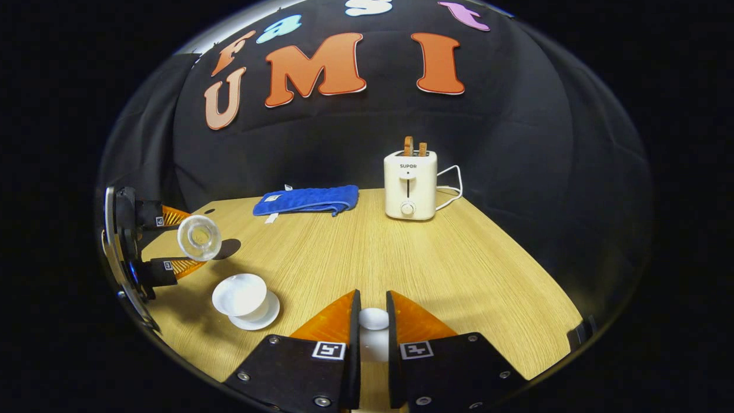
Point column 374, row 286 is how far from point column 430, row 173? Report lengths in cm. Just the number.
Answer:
28.6
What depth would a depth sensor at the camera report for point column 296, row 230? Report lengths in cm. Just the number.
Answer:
45.0
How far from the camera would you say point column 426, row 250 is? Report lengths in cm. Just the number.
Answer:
32.6
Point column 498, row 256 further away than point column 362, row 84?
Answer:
nope
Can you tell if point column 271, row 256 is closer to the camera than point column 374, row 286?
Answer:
nope
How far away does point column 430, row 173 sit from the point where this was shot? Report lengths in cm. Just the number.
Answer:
38.8
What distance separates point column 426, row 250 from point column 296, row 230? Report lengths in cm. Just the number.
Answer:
31.6
